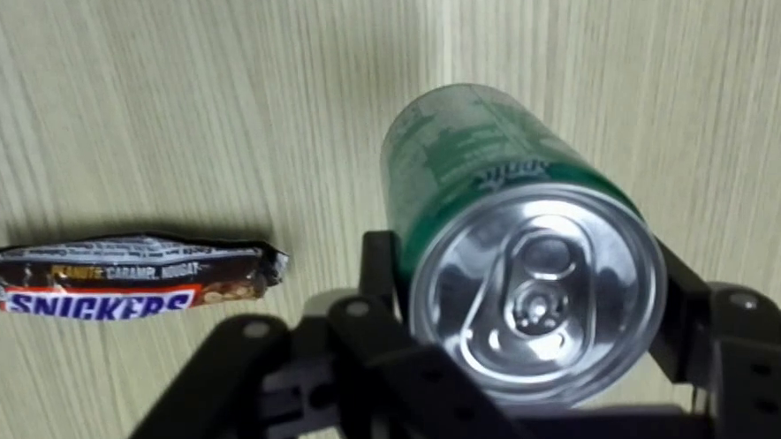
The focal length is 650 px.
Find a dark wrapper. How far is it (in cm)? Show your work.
Position in the image: (127, 279)
Opposite edges: (125, 235), (131, 319)
Span in pixels = √((131 − 125)² + (319 − 235)²) = 84 px
Physical span ≈ 3.7 cm
Distance = focal length × physical span ÷ span in pixels = 650 × 3.7 ÷ 84 = 28.6 cm
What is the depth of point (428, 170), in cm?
15.4
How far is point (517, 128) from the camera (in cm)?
16.0
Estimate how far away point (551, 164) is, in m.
0.14
